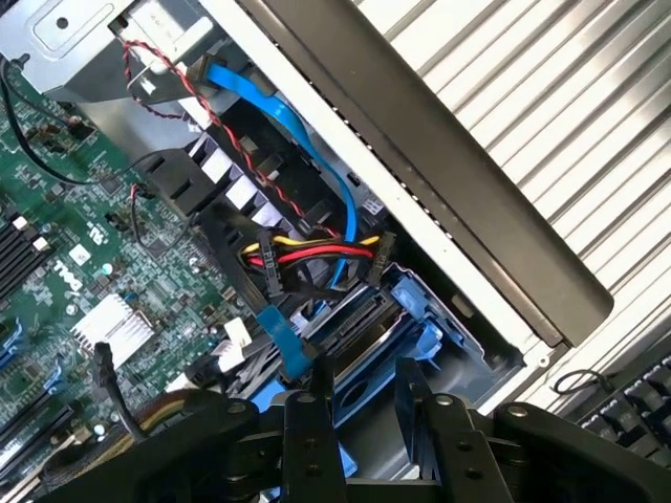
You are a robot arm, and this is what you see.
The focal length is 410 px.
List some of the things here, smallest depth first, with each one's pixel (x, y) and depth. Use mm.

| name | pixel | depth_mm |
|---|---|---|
| black power connector | [273, 278] | 143 |
| black cable | [301, 286] | 156 |
| black power connector | [387, 242] | 169 |
| black cable | [105, 376] | 246 |
| black cable | [22, 140] | 290 |
| silver heat sink | [112, 322] | 307 |
| black keyboard | [635, 415] | 315 |
| green motherboard | [186, 302] | 317 |
| black cable | [604, 381] | 333 |

